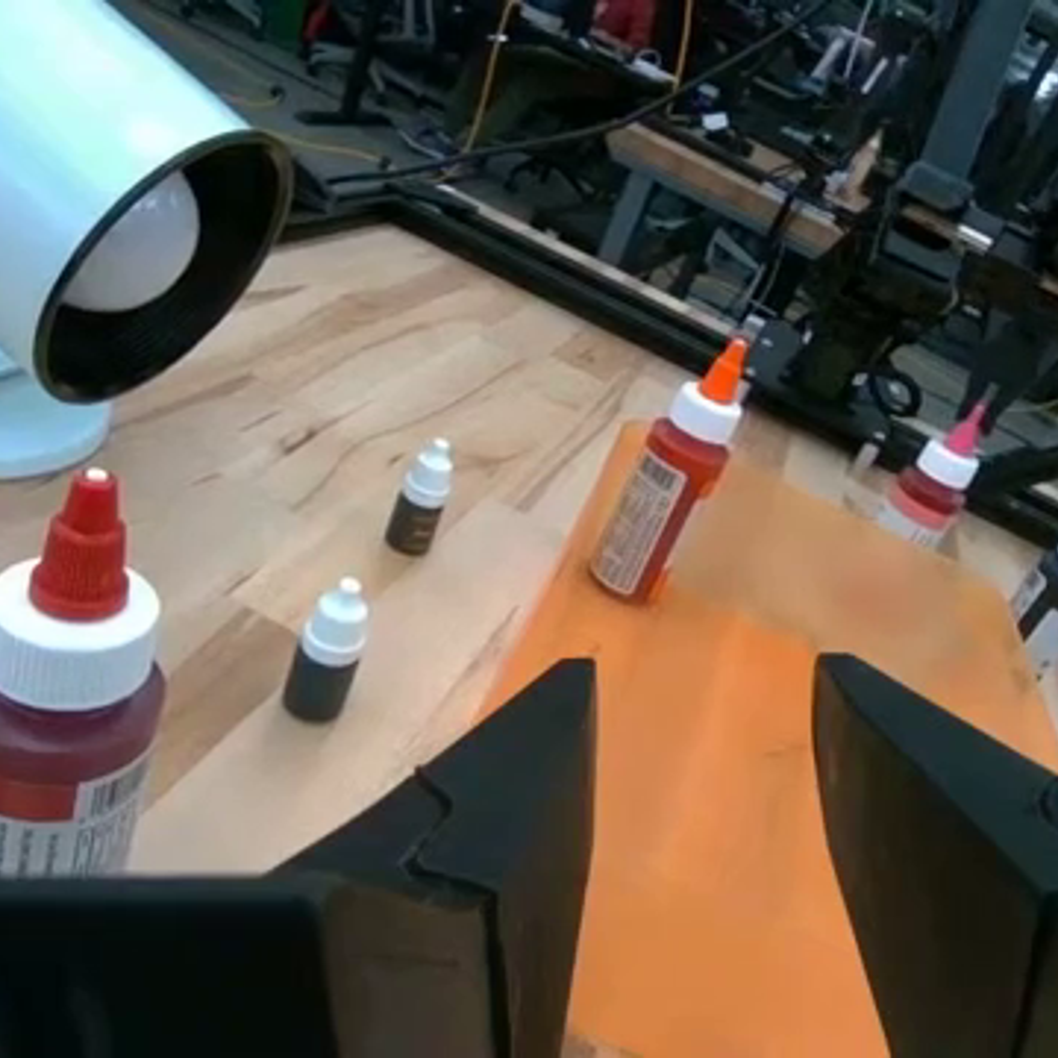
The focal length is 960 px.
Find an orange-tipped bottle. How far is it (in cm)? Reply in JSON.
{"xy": [689, 442], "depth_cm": 38.8}
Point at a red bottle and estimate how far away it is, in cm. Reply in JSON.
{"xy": [54, 703], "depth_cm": 16.2}
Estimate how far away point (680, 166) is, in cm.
215.1
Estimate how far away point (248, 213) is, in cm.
33.5
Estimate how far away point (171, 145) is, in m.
0.27
